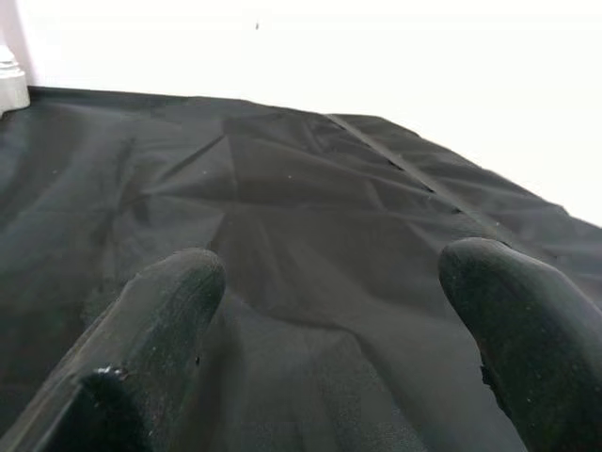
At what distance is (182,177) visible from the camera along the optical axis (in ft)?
0.92

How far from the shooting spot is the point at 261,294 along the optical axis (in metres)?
0.18

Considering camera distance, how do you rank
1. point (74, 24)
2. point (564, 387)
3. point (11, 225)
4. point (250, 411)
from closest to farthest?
point (564, 387) < point (250, 411) < point (11, 225) < point (74, 24)

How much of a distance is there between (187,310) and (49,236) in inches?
7.00

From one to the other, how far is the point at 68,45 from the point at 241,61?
0.23m

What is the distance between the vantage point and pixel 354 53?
593 millimetres

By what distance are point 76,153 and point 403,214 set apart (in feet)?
0.87

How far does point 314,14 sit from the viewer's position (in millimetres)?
558

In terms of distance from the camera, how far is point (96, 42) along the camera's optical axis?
0.50m

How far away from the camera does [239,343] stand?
0.16 metres

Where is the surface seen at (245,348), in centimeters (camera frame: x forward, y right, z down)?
(15.4, -2.2, 5.2)

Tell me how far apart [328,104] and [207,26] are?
21.3cm

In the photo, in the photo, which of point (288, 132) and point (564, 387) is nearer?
point (564, 387)

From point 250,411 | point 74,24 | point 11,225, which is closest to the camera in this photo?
point 250,411

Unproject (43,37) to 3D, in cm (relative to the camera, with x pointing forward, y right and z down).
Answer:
(48.3, -32.6, -23.1)

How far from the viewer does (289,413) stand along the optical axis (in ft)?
0.44

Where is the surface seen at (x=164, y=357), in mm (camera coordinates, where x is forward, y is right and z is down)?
(65, -23, 24)

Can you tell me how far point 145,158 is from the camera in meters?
0.31

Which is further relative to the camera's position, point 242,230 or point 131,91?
point 131,91

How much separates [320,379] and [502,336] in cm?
8.8

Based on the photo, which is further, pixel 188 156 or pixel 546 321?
pixel 188 156

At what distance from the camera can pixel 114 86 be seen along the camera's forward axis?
532mm

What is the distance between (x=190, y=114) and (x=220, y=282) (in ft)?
1.30
